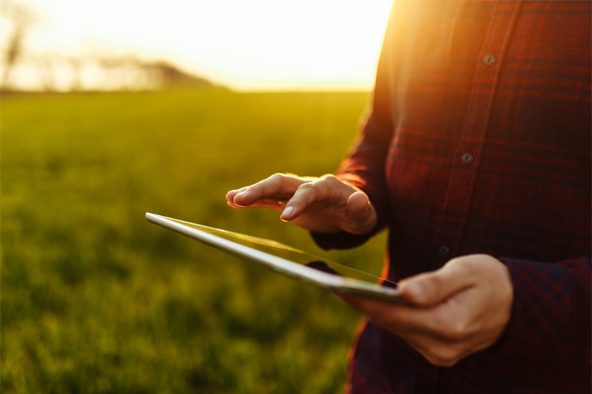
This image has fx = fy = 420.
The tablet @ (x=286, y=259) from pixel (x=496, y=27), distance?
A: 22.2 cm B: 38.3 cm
B

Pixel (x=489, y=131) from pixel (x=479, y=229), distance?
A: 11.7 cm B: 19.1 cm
A

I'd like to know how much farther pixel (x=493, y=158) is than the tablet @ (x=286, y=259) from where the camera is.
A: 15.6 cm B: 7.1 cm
A

